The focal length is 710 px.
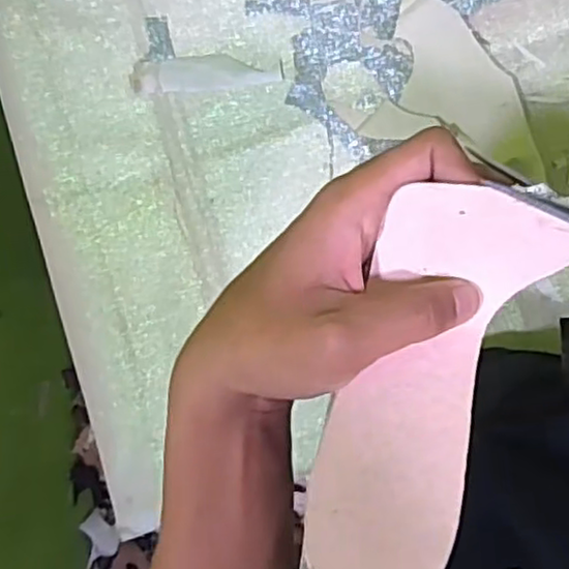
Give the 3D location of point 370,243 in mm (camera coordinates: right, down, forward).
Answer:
(33, -16, 266)

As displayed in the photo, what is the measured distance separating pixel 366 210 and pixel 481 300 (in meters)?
0.059

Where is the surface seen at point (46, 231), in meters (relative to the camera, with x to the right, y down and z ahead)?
(-0.234, -0.055, 0.740)

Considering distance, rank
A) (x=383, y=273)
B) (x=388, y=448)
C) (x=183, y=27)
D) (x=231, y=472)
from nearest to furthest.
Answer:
1. (x=388, y=448)
2. (x=383, y=273)
3. (x=231, y=472)
4. (x=183, y=27)

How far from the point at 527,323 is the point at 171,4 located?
466mm

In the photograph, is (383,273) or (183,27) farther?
(183,27)

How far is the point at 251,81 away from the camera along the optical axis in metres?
0.691

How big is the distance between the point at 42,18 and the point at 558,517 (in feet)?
2.139

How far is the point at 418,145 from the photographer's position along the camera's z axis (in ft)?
0.850

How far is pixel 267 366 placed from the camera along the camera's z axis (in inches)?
10.42

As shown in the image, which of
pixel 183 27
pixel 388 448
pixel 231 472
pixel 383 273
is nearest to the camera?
pixel 388 448

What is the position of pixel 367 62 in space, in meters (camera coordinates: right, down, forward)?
(0.080, -0.212, 0.659)

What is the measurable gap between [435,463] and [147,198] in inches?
21.10

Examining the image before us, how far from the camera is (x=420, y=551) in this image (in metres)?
0.230

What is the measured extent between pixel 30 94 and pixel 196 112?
16.4cm

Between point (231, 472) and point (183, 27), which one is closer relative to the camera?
point (231, 472)

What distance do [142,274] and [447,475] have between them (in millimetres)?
524

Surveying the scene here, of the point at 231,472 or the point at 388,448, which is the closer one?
the point at 388,448

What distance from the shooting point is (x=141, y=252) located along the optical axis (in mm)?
724

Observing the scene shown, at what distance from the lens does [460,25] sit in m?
0.622

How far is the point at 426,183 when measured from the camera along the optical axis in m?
0.256

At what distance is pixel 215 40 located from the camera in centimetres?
69.7

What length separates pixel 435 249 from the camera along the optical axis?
0.881 ft
